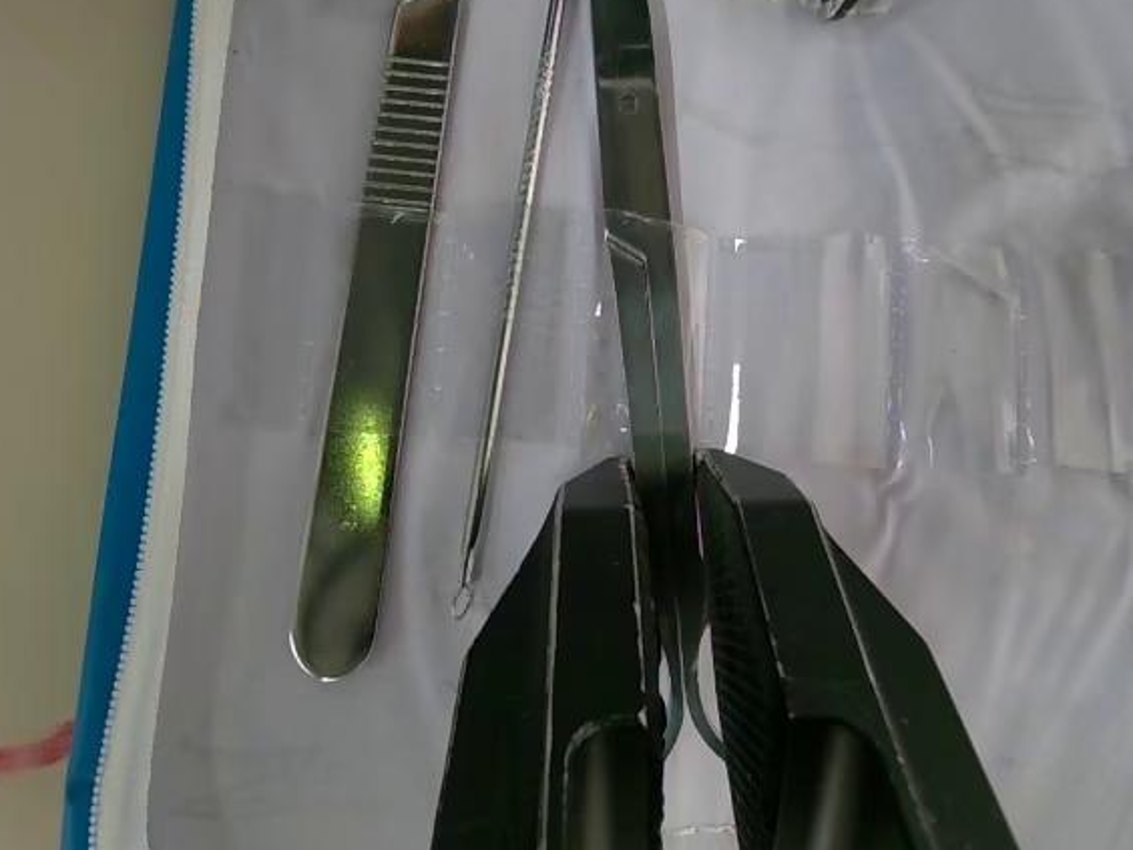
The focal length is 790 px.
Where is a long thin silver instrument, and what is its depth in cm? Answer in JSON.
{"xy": [334, 627], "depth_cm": 12.1}
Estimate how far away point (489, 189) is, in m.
0.123
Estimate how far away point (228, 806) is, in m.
0.121
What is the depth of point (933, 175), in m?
0.131
